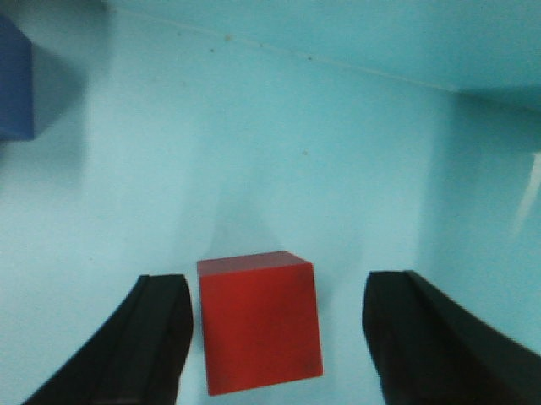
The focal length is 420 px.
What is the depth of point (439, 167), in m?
0.184
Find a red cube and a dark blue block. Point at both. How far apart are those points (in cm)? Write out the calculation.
Red cube: pixel (259, 326), depth ≈ 12.8 cm
Dark blue block: pixel (14, 80), depth ≈ 13.2 cm
Difference in the image plane ≈ 10.9 cm
Depth difference = 13.2 - 12.8 = 0.4 cm
Distance = √(difference in the image plane² + depth difference²) = √(10.9² + 0.4²) = 10.9 cm
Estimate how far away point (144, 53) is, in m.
0.159
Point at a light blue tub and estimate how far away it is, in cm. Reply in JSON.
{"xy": [338, 126], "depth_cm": 17.5}
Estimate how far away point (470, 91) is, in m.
0.181
